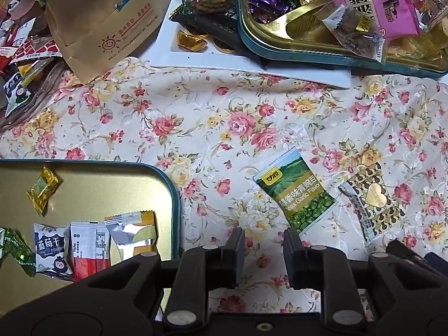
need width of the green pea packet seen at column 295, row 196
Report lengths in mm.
~48 millimetres

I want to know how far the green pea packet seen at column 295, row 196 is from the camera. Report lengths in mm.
~272 millimetres

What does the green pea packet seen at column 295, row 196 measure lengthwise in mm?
~69 millimetres

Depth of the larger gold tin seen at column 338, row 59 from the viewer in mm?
~280 millimetres

